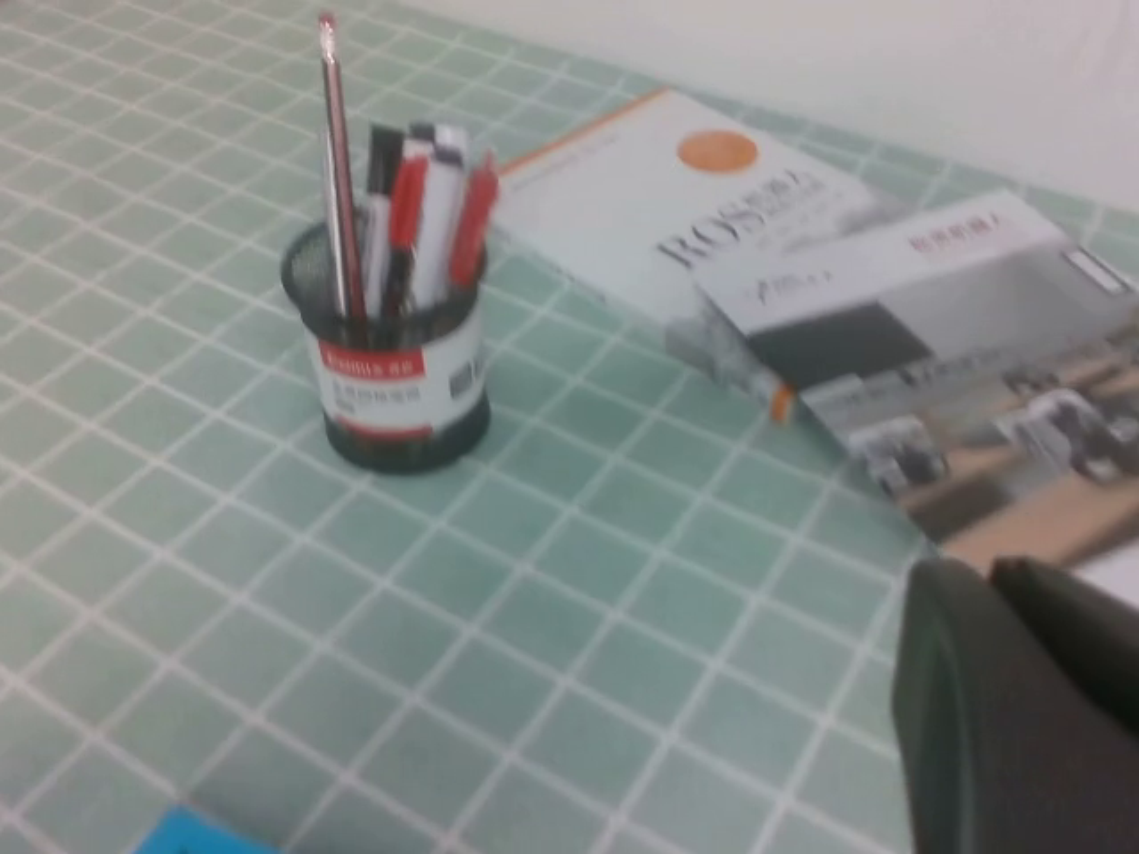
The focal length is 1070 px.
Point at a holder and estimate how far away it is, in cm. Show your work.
Position in the image: (401, 381)
Edge pixels: (311, 349), (481, 343)
Size in pixels = sqrt((481 - 311)^2 + (349 - 343)^2) = 170 px
Physical size: about 7.8 cm
Depth = focal length * physical size / size in pixels = 1070 * 7.8 / 170 = 49.1 cm
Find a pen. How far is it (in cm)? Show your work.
Position in the image: (413, 173)
Edge pixels: (390, 318), (413, 157)
Size in pixels = sqrt((413 - 390)^2 + (318 - 157)^2) = 163 px
Physical size: about 7.0 cm
Depth = focal length * physical size / size in pixels = 1070 * 7.0 / 163 = 46.0 cm
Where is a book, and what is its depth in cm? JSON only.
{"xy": [954, 338], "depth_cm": 55.9}
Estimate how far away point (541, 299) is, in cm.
62.4
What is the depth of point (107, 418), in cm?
55.7
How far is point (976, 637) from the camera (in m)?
0.095
